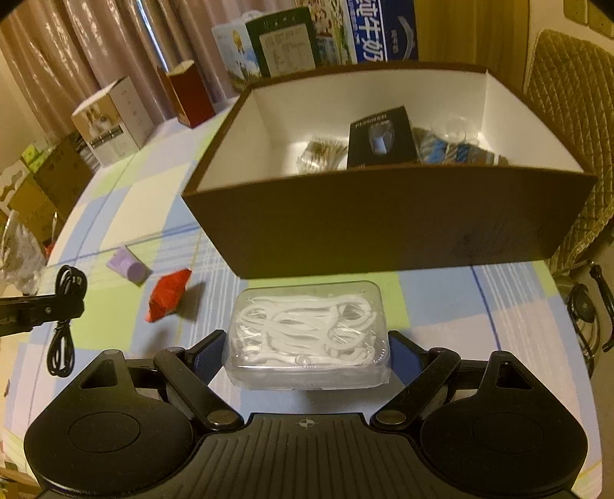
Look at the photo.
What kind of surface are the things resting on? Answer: They are on a table with a pastel checked pattern in blue, green, yellow and white.
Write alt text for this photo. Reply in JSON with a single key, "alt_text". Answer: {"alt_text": "A black robotic gripper holds a clear container with a coiled white cable inside, in front of a large open box on a table."}
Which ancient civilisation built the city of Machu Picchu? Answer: Machu Picchu was built by the Inca in the 15th century.
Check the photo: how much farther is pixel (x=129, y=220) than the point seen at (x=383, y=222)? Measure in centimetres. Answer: 21.1
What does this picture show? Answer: A black gripper is holding a clear case of white cable above a table, with a big open box behind it and a few small items and cartons around.
